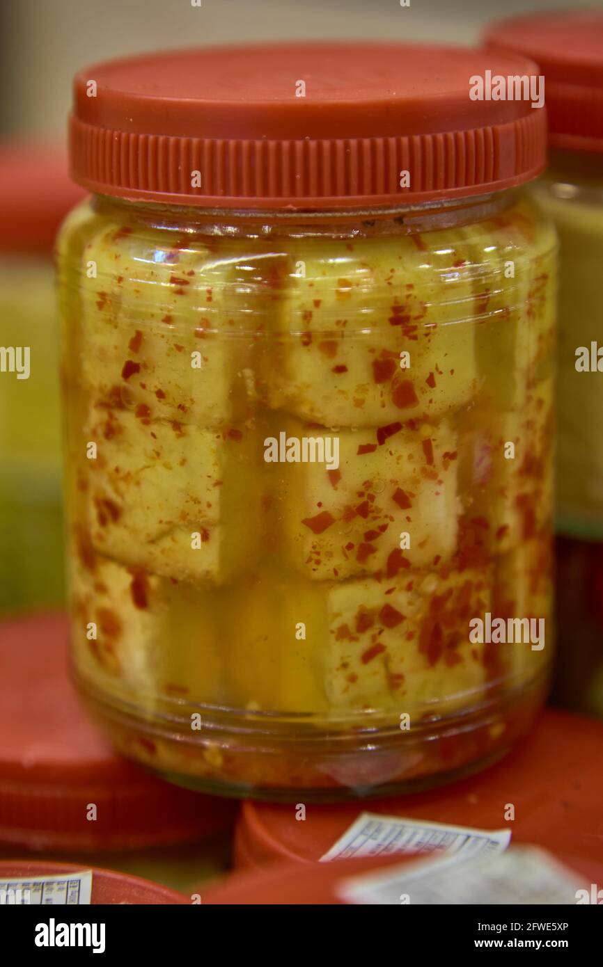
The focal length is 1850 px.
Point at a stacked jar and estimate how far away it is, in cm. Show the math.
Pixel: (308, 416)
Edges: (302, 44), (319, 793)
Apparent size = √((319 - 302)² + (793 - 44)²) = 749 px
Real size ≈ 12.1 cm
Depth = focal length · real size / apparent size = 1850 · 12.1 / 749 = 29.9 cm
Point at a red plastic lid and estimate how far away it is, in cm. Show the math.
Pixel: (303, 128)
Edges: (71, 128), (543, 124)
Apparent size = √((543 - 71)² + (128 - 124)²) = 472 px
Real size ≈ 7.3 cm
Depth = focal length · real size / apparent size = 1850 · 7.3 / 472 = 28.6 cm
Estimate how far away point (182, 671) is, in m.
0.309
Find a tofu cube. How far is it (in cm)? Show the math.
Pixel: (376, 330)
Edges: (263, 397), (471, 274)
Apparent size = √((471 - 263)² + (397 - 274)²) = 242 px
Real size ≈ 3.8 cm
Depth = focal length · real size / apparent size = 1850 · 3.8 / 242 = 29.0 cm
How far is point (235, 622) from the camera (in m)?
0.303
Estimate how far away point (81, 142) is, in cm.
30.2
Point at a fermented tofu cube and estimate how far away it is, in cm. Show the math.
Pixel: (356, 642)
Edges: (230, 650), (482, 646)
Apparent size = √((482 - 230)² + (650 - 646)²) = 252 px
Real size ≈ 4.1 cm
Depth = focal length · real size / apparent size = 1850 · 4.1 / 252 = 30.1 cm
